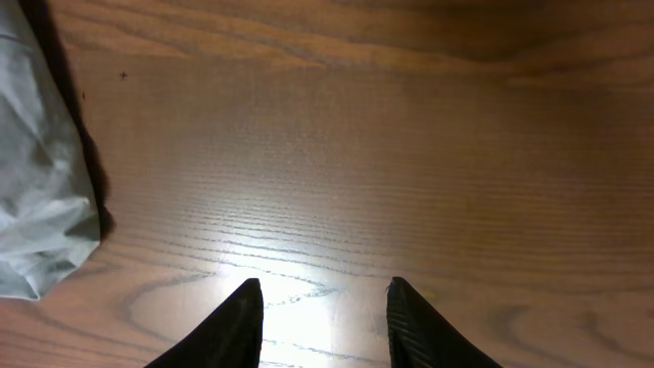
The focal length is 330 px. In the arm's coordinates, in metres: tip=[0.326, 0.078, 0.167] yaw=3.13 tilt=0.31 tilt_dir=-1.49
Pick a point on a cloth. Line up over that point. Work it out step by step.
Cloth: pixel (48, 211)
Where the gripper would land: (331, 199)
Offset right in the image: about -0.241 m
Offset up in the image: about -0.013 m
Image right, in the arm's axes = (cos(yaw), sin(yaw)) = (cos(3.13), sin(3.13)) = (-1.000, 0.012)
Image up, in the arm's axes = (-sin(yaw), cos(yaw)) = (-0.012, -1.000)
Move = offset right * image right + offset up * image up = -0.241 * (-1.000, 0.012) + (-0.013) * (-0.012, -1.000) = (0.241, 0.010) m
New position = tip + move = (0.326, 0.078) + (0.241, 0.010) = (0.567, 0.088) m
Distance to move = sqrt(0.241^2 + 0.010^2) = 0.241 m
Lined up before the move (within 0.02 m)? 0.241 >= 0.02, so no
